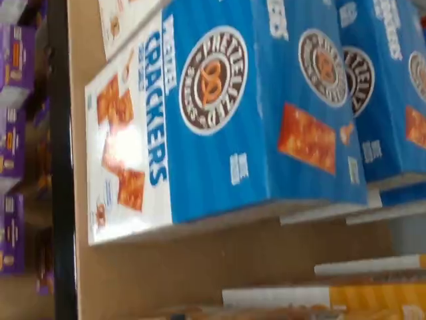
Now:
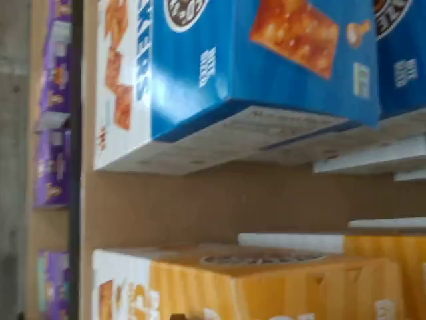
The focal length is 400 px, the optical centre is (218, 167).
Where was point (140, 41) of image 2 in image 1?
[150, 134]
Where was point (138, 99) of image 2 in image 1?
[152, 185]
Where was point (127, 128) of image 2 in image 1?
[139, 209]
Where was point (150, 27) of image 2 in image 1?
[164, 124]
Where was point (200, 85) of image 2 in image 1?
[232, 184]
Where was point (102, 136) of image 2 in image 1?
[99, 212]
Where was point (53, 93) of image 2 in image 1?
[4, 158]
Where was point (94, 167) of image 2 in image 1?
[91, 243]
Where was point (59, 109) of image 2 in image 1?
[9, 173]
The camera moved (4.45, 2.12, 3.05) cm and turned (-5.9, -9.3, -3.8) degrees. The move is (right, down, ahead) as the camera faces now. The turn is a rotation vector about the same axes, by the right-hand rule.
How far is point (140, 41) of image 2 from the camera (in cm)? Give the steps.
Same point in image 1: (150, 134)
Lens distortion: small
With the camera's turn undone = (150, 134) rotated by (5.9, 9.3, 3.8) degrees = (219, 90)
Shift in x = 219 − 140 = 79 px
Pixels from centre = 219 − 218 = 1 px
Depth = (focal length × move right − pixels from centre × move ahead) ÷ shift = (400 × 4.45 − 1 × 3.05) ÷ 79 = (1780 − 3.05) ÷ 79 = 1776.95 ÷ 79 = 22.5 cm
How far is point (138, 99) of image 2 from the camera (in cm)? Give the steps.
Same point in image 1: (152, 185)
Lens distortion: small
With the camera's turn undone = (152, 185) rotated by (5.9, 9.3, 3.8) degrees = (218, 142)
Shift in x = 218 − 138 = 80 px
Pixels from centre = 218 − 218 = 0 px
Depth = (focal length × move right − pixels from centre × move ahead) ÷ shift = (400 × 4.45 − 0 × 3.05) ÷ 80 = (1780 − 0) ÷ 80 = 1780 ÷ 80 = 22.2 cm
